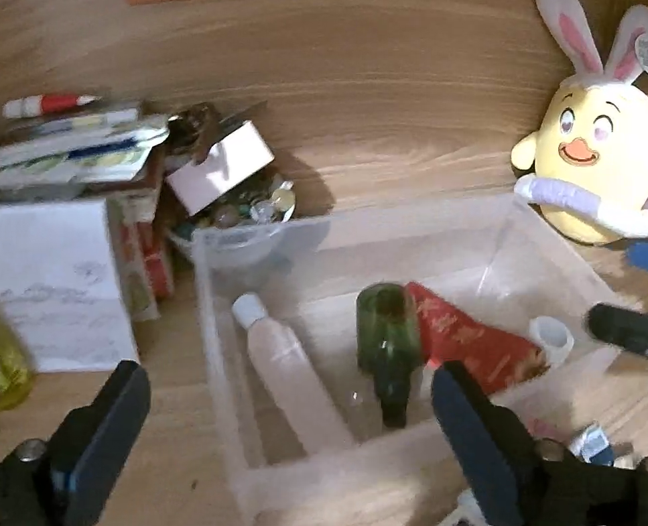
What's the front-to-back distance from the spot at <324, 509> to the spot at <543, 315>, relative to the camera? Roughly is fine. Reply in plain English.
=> It's 101 millimetres farther away.
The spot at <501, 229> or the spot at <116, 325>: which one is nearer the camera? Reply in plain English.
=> The spot at <116, 325> is closer to the camera.
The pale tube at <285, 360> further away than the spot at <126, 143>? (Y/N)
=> Y
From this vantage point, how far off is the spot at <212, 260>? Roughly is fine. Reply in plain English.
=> Its depth is about 262 millimetres.
